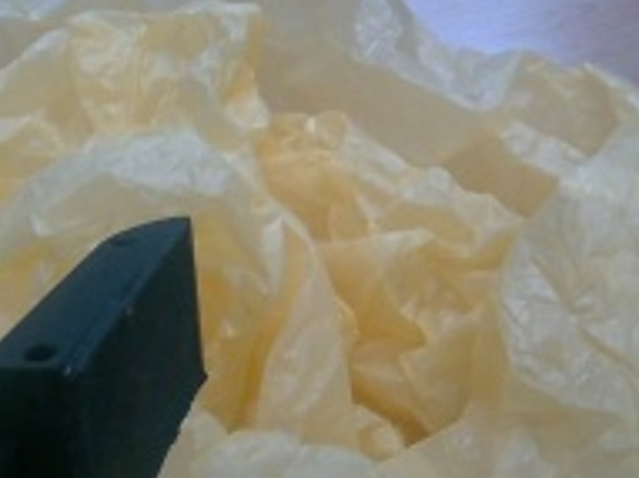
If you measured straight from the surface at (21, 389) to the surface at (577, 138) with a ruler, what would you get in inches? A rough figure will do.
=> 7 inches
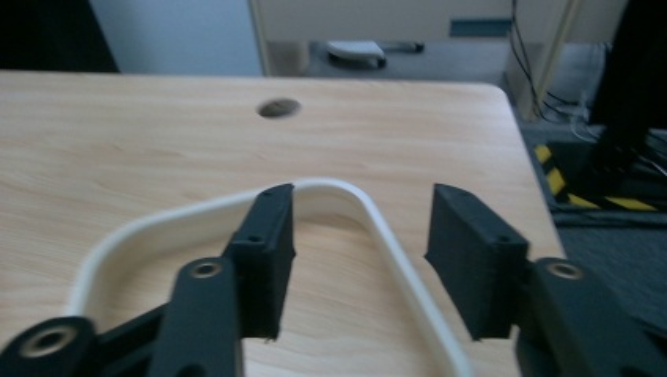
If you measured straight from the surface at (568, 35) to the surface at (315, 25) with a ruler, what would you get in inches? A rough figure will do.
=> 37 inches
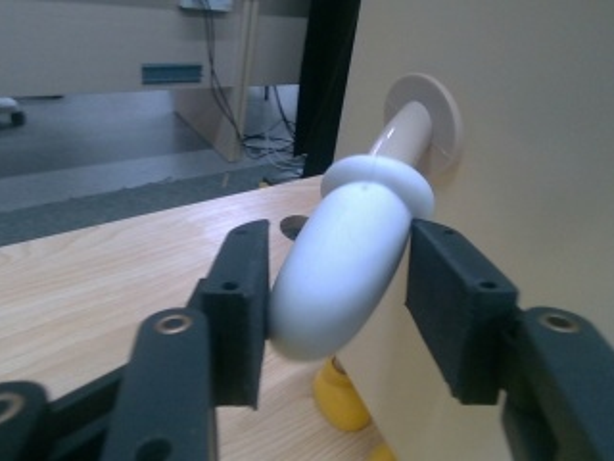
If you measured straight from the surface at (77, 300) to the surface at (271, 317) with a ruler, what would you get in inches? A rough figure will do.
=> 11 inches
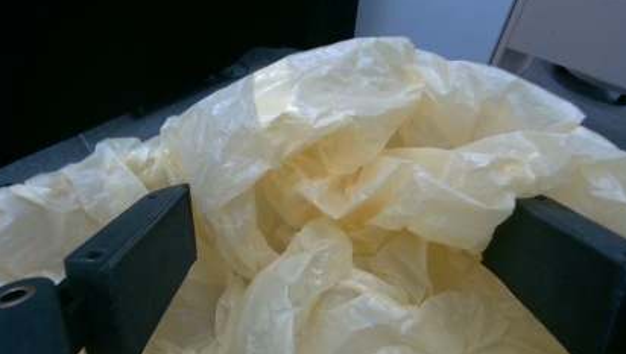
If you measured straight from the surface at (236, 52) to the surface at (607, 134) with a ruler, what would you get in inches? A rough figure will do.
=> 66 inches
